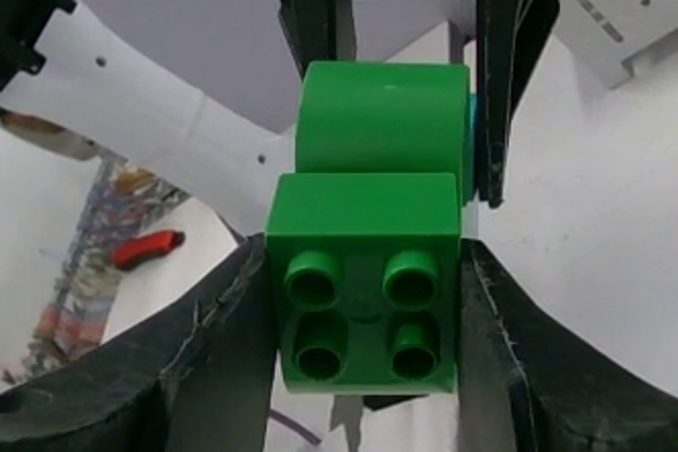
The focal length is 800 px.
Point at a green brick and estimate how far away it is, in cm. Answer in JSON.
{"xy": [365, 247], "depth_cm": 13.0}
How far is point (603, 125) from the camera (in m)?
0.592
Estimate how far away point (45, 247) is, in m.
2.516
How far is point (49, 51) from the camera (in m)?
0.455
